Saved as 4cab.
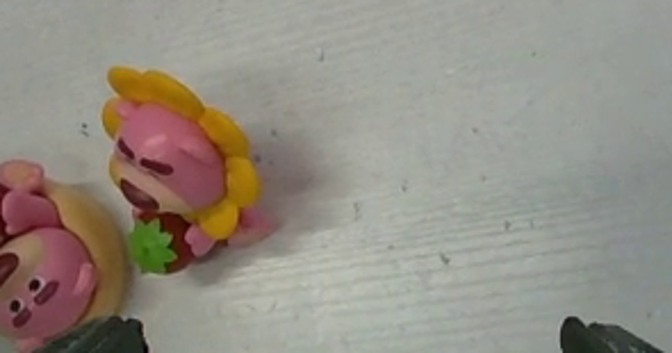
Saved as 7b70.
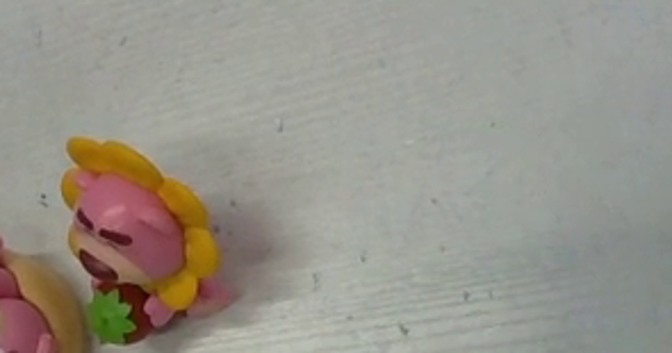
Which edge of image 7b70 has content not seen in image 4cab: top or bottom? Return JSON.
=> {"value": "top"}
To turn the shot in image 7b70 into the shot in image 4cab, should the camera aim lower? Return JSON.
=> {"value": "yes"}
